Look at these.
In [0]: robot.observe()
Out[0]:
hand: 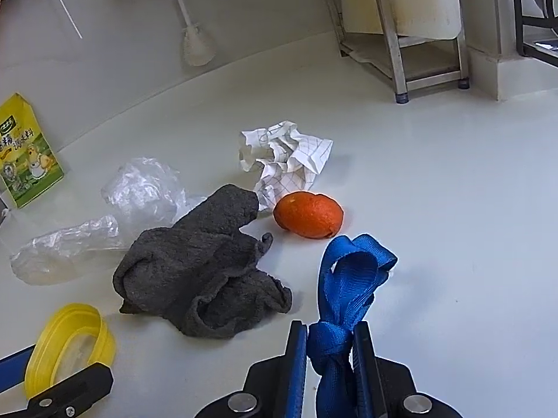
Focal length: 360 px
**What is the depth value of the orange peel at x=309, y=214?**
~8 inches.

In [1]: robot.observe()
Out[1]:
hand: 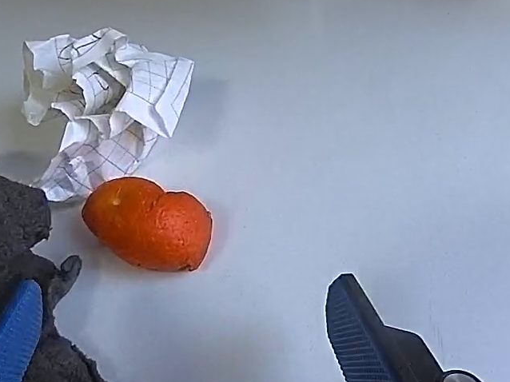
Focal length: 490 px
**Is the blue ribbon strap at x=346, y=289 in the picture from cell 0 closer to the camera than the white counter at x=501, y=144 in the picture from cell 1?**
Yes.

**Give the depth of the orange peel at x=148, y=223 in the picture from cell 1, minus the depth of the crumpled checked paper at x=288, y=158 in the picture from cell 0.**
-3 inches.

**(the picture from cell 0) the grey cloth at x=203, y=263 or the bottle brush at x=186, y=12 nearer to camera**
The grey cloth.

